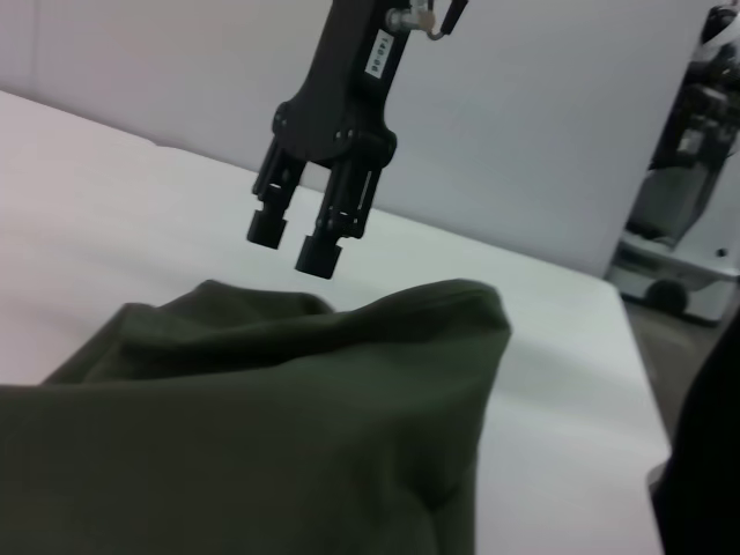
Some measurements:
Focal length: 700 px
**Question:** Point 463,268 is it farther from camera than point 661,227? Reply YES or NO.
**Answer:** NO

**Question:** What's the depth to point 407,117 (centimetres)? Round it.
**Answer:** 81 cm

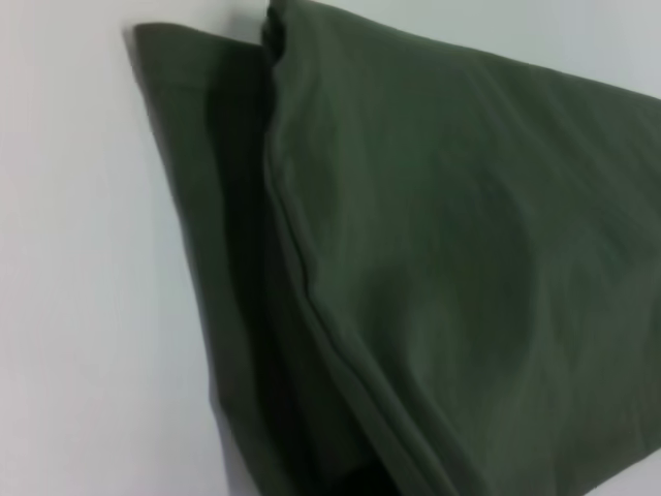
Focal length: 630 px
**Question:** Point 175,69 is it farther from camera than point 422,160? Reply YES or NO.
**Answer:** NO

**Question:** What's the depth to point 472,208 (centimetres)? Round it.
**Answer:** 28 cm

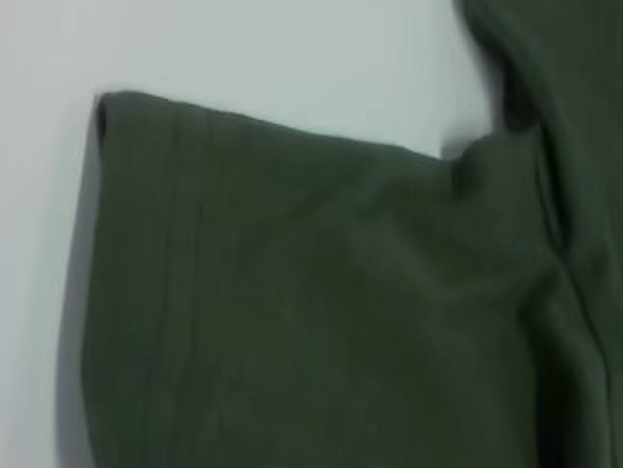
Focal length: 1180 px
**Question:** Point 39,184 is it farther from camera than point 591,149? Reply YES or NO.
**Answer:** NO

**Question:** What's the depth to point 320,140 (centimetres)? Round it.
**Answer:** 22 cm

